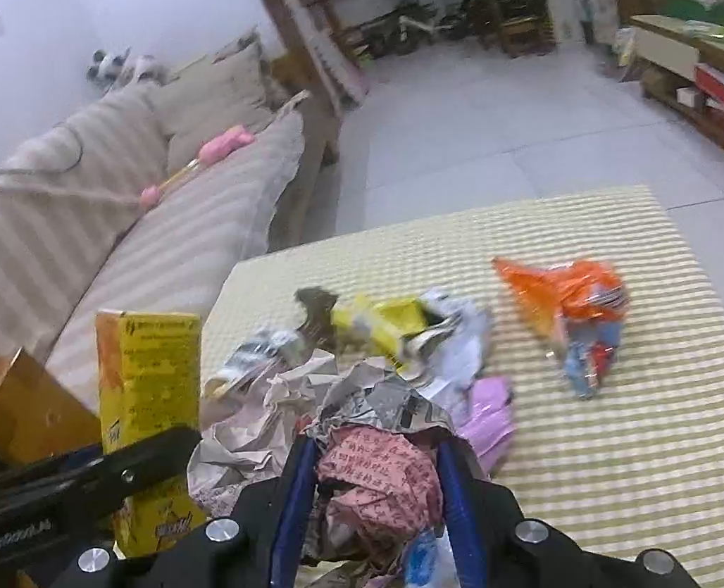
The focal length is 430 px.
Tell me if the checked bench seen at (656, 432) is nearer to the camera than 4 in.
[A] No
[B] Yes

A

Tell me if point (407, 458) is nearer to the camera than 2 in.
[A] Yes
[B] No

B

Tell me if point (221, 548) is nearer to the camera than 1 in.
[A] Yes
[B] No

B

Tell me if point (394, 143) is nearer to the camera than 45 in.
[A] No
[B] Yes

A

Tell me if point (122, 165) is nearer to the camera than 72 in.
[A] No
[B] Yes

B

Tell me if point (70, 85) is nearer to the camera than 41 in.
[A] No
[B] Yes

A

